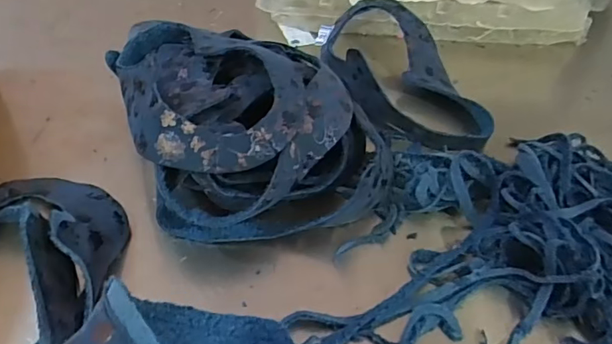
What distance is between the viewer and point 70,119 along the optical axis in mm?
552

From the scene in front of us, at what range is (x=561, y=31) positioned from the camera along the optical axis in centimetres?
73.6

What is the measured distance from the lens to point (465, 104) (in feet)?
1.955

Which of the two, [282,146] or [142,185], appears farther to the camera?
[142,185]

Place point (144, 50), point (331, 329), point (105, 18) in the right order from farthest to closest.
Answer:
point (105, 18), point (144, 50), point (331, 329)

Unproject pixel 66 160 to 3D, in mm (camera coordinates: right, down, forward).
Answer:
(-255, -12, 503)

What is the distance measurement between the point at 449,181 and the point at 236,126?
20.6 cm

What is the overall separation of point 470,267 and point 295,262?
144mm

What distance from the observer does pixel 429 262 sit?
1.437ft

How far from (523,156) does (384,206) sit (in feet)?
0.489

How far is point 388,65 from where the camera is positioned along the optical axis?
0.729 meters

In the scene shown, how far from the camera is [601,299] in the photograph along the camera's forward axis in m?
0.408

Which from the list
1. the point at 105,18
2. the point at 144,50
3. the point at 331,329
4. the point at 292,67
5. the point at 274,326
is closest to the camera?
the point at 274,326

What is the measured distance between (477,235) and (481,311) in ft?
0.213

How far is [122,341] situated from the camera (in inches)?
6.71

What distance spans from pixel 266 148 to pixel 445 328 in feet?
0.646

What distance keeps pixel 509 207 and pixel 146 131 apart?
321mm

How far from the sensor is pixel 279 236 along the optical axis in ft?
1.446

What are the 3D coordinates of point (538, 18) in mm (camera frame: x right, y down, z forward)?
(320, -215, 705)

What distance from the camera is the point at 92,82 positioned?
1.965 ft

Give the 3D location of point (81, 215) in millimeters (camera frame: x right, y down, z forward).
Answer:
(-192, 36, 408)

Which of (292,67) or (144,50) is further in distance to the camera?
(144,50)

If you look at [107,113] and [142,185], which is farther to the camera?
[107,113]
